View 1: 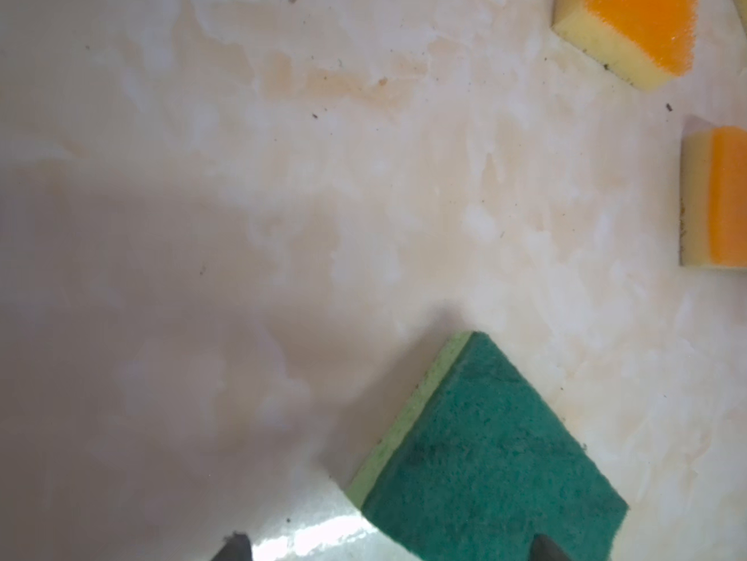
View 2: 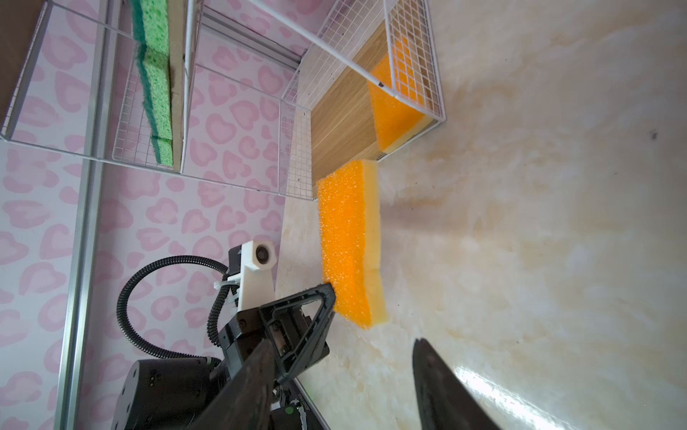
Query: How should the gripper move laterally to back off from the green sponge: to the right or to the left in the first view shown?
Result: left
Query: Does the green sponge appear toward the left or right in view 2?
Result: left
